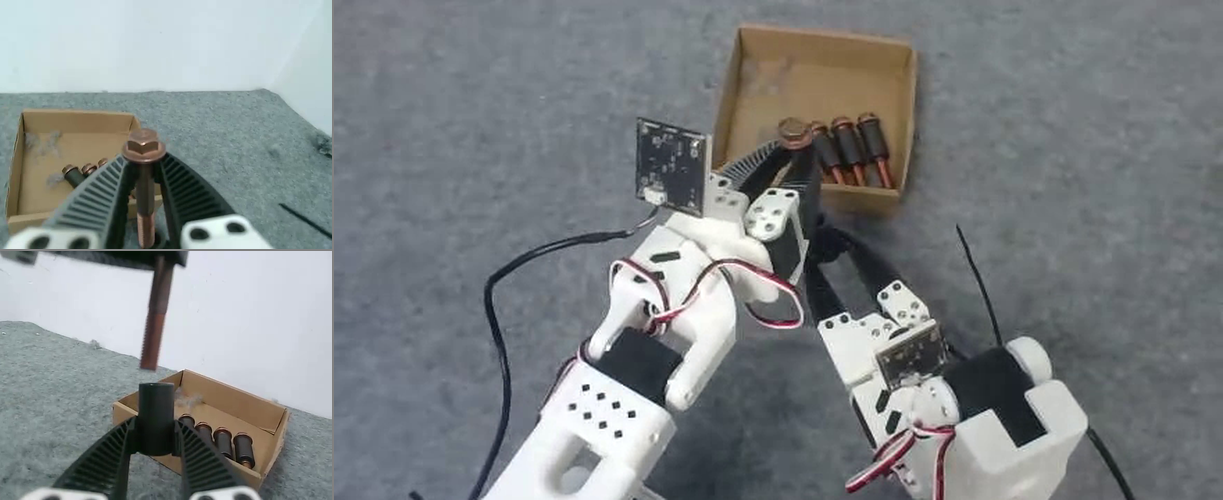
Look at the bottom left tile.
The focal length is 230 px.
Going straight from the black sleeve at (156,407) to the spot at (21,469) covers 15.1 centimeters.
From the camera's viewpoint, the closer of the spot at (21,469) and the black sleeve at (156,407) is the black sleeve at (156,407).
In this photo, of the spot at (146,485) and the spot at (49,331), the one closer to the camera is the spot at (146,485).
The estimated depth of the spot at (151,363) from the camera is 13.1 centimeters.
